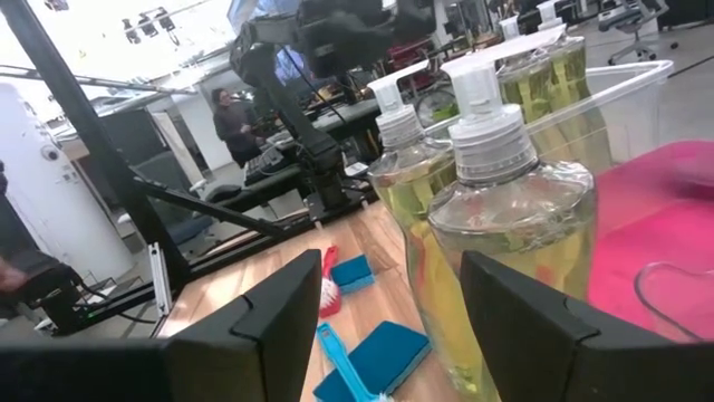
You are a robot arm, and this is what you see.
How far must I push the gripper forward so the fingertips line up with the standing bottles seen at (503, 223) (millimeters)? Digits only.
23
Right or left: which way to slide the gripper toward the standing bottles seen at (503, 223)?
right
